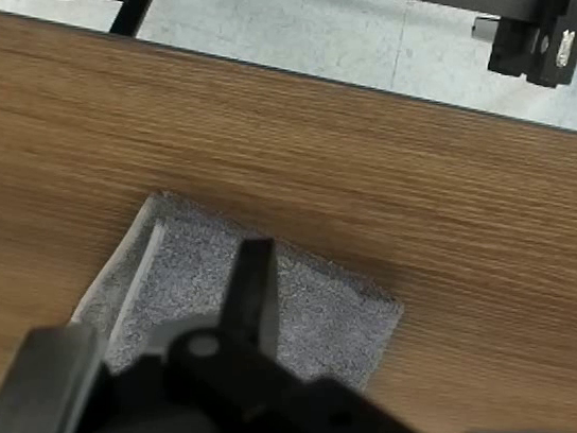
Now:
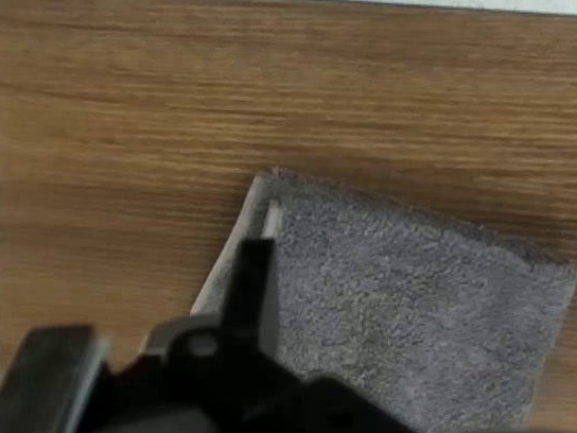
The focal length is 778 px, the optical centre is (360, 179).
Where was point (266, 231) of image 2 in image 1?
[150, 244]
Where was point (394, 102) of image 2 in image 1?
[271, 151]
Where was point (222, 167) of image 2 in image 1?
[122, 184]
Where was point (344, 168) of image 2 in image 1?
[224, 198]
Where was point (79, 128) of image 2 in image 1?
[5, 136]
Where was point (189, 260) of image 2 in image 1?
[85, 258]
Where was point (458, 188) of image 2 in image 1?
[317, 227]
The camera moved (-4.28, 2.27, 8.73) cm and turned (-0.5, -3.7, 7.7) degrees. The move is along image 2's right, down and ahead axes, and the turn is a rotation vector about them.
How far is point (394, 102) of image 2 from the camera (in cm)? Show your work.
In image 1: (271, 151)
Lens distortion: small
Corrected for the turn = (271, 151) rotated by (0.5, 3.7, -7.7) degrees = (318, 153)
Disparity in x = 318 - 394 = -76 px
Pixels from centre = 318 - 360 = -42 px
Depth = (focal length * move right - pixels from centre * move ahead) / disparity = (778 * (-4.28) - (-42) * 8.73) / (-76) = (-3329.84 - (-366.66)) / (-76) = -2963.18 / (-76) = 39.0 cm
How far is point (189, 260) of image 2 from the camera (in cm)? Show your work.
In image 1: (85, 258)
Lens distortion: small
Corrected for the turn = (85, 258) rotated by (0.5, 3.7, -7.7) degrees = (153, 282)
Disparity in x = 153 - 189 = -36 px
Pixels from centre = 153 - 360 = -207 px
Depth = (focal length * move right - pixels from centre * move ahead) / disparity = (778 * (-4.28) - (-207) * 8.73) / (-36) = (-3329.84 - (-1807.11)) / (-36) = -1522.73 / (-36) = 42.3 cm
